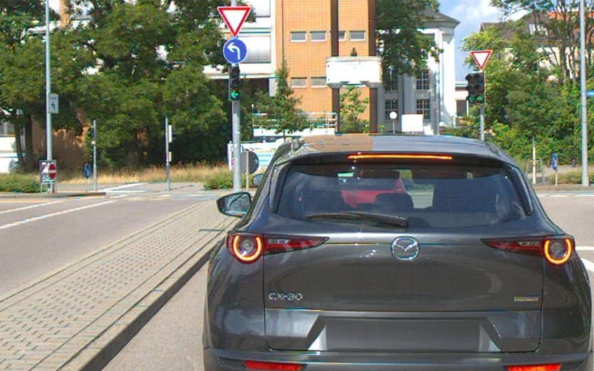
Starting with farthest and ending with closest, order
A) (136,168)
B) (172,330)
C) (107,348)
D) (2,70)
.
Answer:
1. (136,168)
2. (2,70)
3. (172,330)
4. (107,348)

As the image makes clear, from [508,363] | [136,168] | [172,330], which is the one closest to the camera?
[508,363]

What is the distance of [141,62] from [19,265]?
2128 inches

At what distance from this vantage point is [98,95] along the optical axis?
215ft

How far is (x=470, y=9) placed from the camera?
30.5 metres

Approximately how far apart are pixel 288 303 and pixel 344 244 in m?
0.36

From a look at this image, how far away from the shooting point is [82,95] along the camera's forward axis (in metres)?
64.9

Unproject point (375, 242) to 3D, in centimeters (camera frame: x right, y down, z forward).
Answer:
(32, 23, 471)

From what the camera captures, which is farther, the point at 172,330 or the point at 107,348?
the point at 172,330

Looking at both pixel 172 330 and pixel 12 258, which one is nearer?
pixel 172 330

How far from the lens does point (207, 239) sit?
16.5 metres

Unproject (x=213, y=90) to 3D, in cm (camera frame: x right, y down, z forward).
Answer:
(-574, -625, 7817)

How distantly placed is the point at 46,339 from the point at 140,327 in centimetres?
119

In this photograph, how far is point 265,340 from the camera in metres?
4.76

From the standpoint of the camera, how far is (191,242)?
52.3 feet

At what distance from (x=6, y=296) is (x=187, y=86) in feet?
185

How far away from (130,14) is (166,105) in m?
5.84

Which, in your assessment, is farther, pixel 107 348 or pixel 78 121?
pixel 78 121

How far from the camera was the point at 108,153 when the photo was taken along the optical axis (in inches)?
3064

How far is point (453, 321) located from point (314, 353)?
2.24ft

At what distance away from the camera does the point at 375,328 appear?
4.94m

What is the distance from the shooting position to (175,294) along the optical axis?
36.5 feet

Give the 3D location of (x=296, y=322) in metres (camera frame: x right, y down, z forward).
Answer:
(0.00, 0.54, 4.76)
